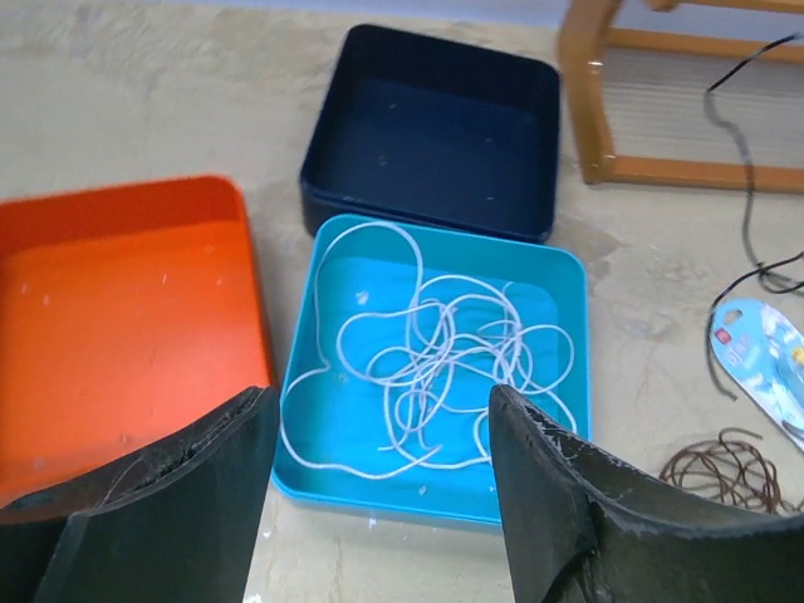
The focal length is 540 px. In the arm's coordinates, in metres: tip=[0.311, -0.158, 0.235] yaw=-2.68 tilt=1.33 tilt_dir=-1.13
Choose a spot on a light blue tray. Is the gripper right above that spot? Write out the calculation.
Light blue tray: pixel (333, 405)
Going straight down, the gripper lands at: (360, 499)
Offset right in the picture ≈ -0.020 m
Offset up in the picture ≈ 0.067 m
Picture right, in the arm's axes = (cos(yaw), sin(yaw)) = (cos(-2.68), sin(-2.68)) = (-0.895, -0.445)
Picture up, in the arm's axes = (-sin(yaw), cos(yaw)) = (0.445, -0.895)
Move = offset right × picture right + offset up × picture up = -0.020 × (-0.895, -0.445) + 0.067 × (0.445, -0.895) = (0.048, -0.051) m
New position = tip + move = (0.311, -0.158) + (0.048, -0.051) = (0.359, -0.209) m
Distance to move = √(0.048² + (-0.051)²) = 0.070 m
Lined up (within 0.02 m)? 0.070 ≥ 0.02, so no
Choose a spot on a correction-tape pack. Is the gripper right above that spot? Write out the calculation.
Correction-tape pack: pixel (780, 371)
Going straight down, the gripper lands at: (360, 499)
Offset right in the picture ≈ 0.318 m
Offset up in the picture ≈ 0.105 m
Picture right, in the arm's axes = (cos(yaw), sin(yaw)) = (cos(-2.68), sin(-2.68)) = (-0.895, -0.445)
Picture up, in the arm's axes = (-sin(yaw), cos(yaw)) = (0.445, -0.895)
Move = offset right × picture right + offset up × picture up = 0.318 × (-0.895, -0.445) + 0.105 × (0.445, -0.895) = (-0.238, -0.235) m
New position = tip + move = (0.311, -0.158) + (-0.238, -0.235) = (0.073, -0.393) m
Distance to move = √((-0.238)² + (-0.235)²) = 0.334 m
Lined up (within 0.02 m)? 0.334 ≥ 0.02, so no
